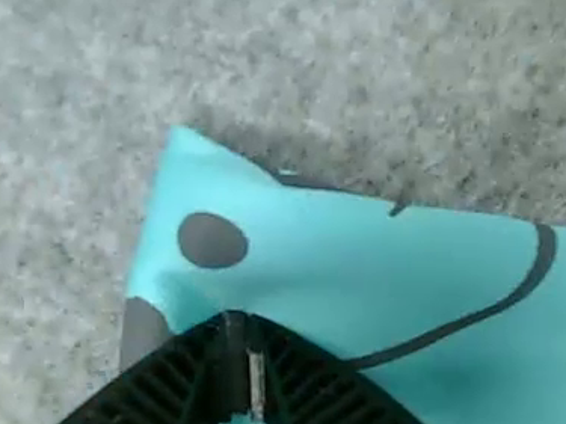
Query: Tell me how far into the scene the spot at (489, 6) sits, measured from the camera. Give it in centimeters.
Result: The depth is 12.0 centimeters.
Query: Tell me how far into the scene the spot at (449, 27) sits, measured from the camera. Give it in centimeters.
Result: The depth is 11.9 centimeters.
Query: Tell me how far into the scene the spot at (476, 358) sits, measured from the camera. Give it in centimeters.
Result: The depth is 12.6 centimeters.
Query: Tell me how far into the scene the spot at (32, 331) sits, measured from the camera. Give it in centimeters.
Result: The depth is 12.2 centimeters.
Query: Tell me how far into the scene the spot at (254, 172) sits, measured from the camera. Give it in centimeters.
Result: The depth is 11.6 centimeters.
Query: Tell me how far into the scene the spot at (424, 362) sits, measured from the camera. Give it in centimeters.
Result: The depth is 12.6 centimeters.
